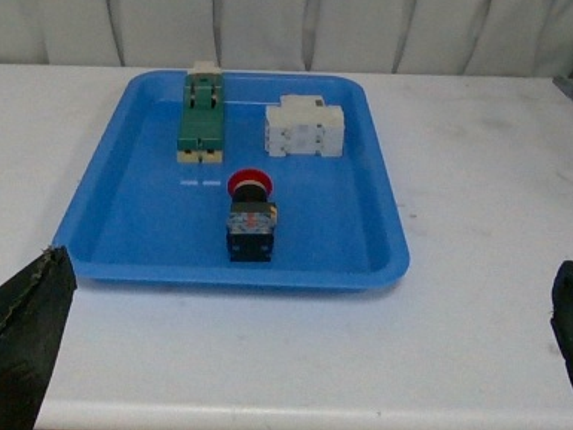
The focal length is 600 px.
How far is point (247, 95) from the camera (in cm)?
70.5
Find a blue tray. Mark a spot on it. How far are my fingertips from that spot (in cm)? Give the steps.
Where the fingertips would meet: at (300, 256), depth ≈ 10.2 cm
Blue tray: at (119, 207), depth ≈ 53.5 cm
Forward = object depth - fingertip depth = 53.5 - 10.2 = 43.3 cm
Right of the fingertips ≈ -12.4 cm
Down from the fingertips ≈ 4.8 cm
Total distance = sqrt(forward^2 + right^2 + down^2) = sqrt(43.3^2 + (-12.4)^2 + 4.8^2) = 45.3 cm
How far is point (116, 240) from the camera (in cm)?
49.9
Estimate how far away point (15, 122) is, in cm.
66.0
